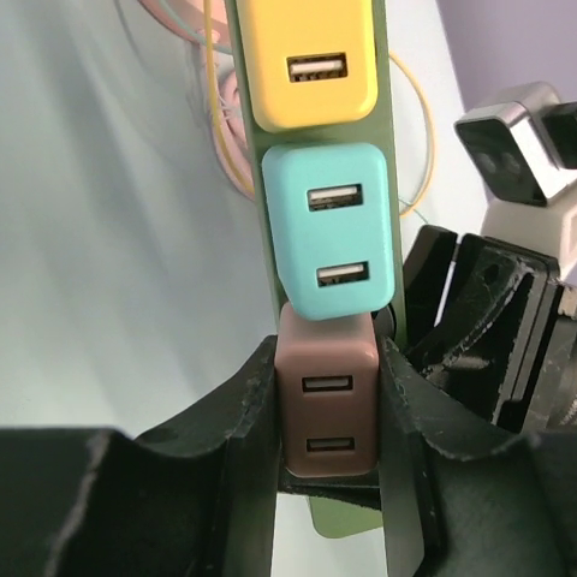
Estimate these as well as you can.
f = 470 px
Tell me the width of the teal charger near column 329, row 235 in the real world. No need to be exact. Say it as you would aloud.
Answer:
twenty-six millimetres
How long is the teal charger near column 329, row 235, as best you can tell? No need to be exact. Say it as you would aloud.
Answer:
thirty-eight millimetres
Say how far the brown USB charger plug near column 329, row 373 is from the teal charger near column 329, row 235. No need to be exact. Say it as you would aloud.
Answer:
thirty-three millimetres
